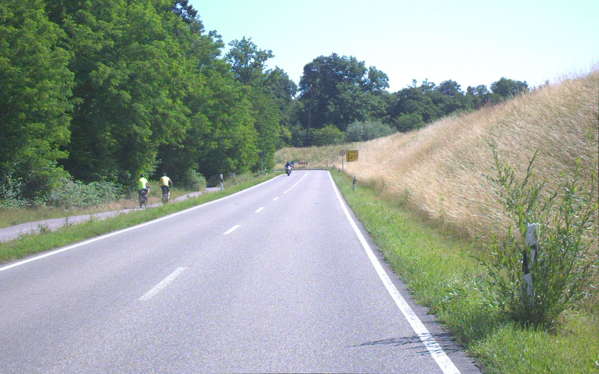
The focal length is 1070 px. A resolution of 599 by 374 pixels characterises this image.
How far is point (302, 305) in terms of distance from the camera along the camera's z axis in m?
11.9

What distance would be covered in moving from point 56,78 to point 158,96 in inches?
467

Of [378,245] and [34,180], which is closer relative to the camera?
[378,245]

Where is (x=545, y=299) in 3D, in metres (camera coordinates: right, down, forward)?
(2.11, 0.98, 9.11)

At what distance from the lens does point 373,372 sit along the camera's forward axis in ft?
26.3

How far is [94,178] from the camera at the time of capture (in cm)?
5283

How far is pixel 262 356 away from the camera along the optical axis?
8644mm

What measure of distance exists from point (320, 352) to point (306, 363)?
50 cm

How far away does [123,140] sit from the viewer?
52476mm

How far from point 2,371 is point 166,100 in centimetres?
4635

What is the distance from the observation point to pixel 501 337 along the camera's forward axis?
886 cm

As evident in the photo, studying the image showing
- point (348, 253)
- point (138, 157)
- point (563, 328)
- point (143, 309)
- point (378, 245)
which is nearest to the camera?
point (563, 328)

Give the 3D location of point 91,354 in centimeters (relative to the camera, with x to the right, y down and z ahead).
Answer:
(-168, 139, 875)

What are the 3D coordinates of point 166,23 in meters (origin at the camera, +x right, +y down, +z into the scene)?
(-6.60, -7.98, 53.67)

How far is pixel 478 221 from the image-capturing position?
66.4 feet

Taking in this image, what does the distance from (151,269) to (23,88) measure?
2956 cm

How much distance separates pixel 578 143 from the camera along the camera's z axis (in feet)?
73.5

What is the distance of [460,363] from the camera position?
835 cm

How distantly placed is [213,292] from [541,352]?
5.98m

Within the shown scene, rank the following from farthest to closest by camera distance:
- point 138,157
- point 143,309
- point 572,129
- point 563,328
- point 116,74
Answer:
point 138,157 → point 116,74 → point 572,129 → point 143,309 → point 563,328

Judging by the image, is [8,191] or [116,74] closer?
[8,191]

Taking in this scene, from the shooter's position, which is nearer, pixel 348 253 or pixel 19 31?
pixel 348 253

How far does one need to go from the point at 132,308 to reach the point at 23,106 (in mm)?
33827
